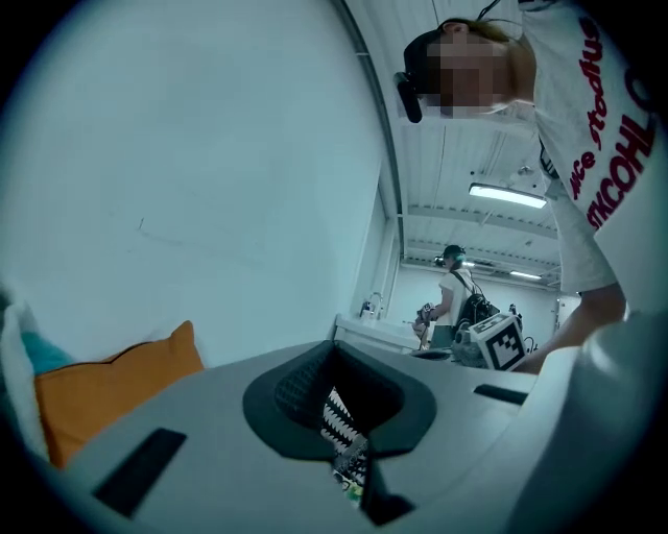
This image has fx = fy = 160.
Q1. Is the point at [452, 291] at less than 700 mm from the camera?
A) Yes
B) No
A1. B

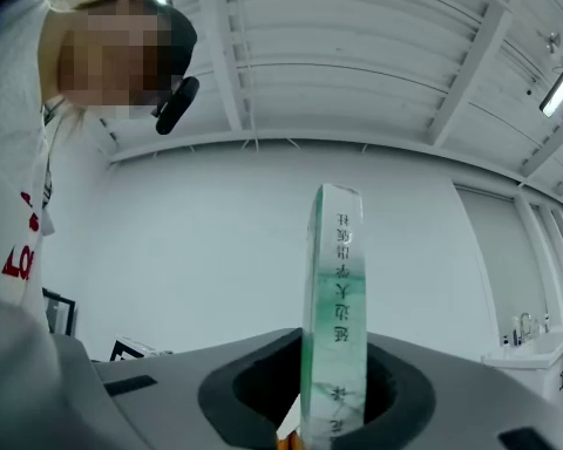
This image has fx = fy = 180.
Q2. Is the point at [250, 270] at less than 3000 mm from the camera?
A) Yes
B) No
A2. A

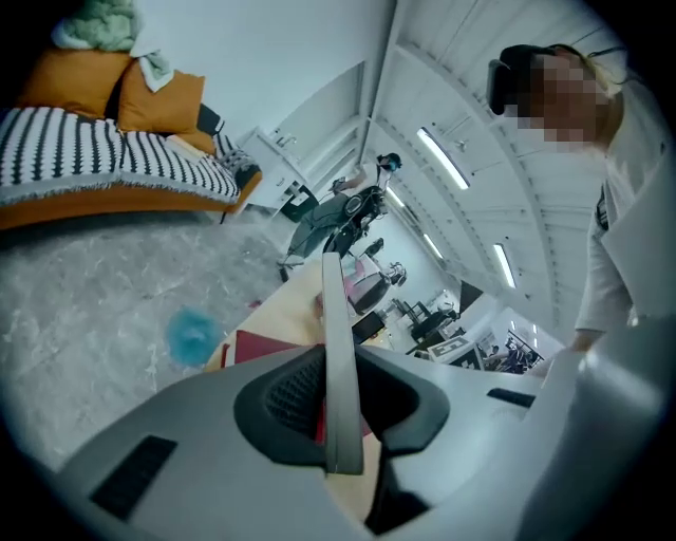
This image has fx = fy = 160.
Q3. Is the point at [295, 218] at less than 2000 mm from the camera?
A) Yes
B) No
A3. B

